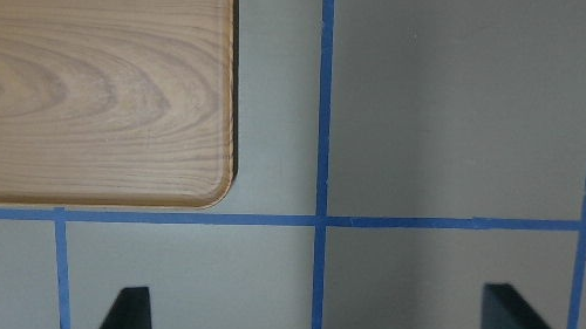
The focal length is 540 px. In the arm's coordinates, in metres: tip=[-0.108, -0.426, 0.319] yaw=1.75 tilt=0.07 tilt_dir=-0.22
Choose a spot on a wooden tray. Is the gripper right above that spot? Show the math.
Wooden tray: at (60, 77)
Spot straight below the gripper: (294, 106)
Gap right in the picture ≈ -0.207 m
Gap up in the picture ≈ 0.027 m
Picture right, in the arm's axes = (cos(yaw), sin(yaw)) = (cos(1.75), sin(1.75)) = (-0.178, 0.984)
Picture up, in the arm's axes = (-sin(yaw), cos(yaw)) = (-0.984, -0.178)
Move = gap right * picture right + gap up * picture up = -0.207 * (-0.178, 0.984) + 0.027 * (-0.984, -0.178) = (0.010, -0.208) m
Target = tip + move = (-0.108, -0.426) + (0.010, -0.208) = (-0.098, -0.634) m
Distance to move = sqrt(0.010^2 + (-0.208)^2) = 0.208 m
Lined up (within 0.02 m)? 0.208 >= 0.02, so no
